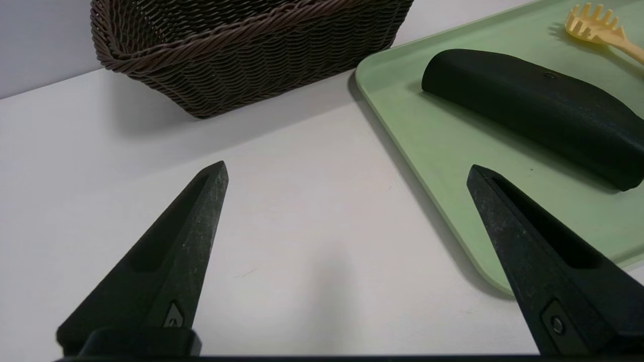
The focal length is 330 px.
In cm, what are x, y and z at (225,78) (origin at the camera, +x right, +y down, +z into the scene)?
(-8.7, -9.5, 29.3)

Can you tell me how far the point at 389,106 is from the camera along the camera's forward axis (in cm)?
31.3

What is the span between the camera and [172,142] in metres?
0.33

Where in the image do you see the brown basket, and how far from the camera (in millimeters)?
[241,56], 274 millimeters

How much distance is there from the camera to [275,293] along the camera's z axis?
0.752 ft

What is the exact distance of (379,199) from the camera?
26.1 cm

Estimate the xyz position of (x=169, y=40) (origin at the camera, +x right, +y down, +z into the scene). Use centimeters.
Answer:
(-18.4, -17.2, 38.9)

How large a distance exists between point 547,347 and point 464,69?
249 millimetres

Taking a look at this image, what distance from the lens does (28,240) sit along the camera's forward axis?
0.28m

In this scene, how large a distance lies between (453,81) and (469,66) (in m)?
0.02

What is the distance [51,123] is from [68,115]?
1.9cm

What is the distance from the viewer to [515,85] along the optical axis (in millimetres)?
256

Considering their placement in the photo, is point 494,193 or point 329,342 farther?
point 329,342

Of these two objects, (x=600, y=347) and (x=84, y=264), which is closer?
(x=600, y=347)

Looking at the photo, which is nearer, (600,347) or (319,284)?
(600,347)

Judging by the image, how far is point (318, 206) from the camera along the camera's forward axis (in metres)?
0.27

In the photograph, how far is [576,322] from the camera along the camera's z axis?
68 mm

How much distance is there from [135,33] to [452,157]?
0.32 metres
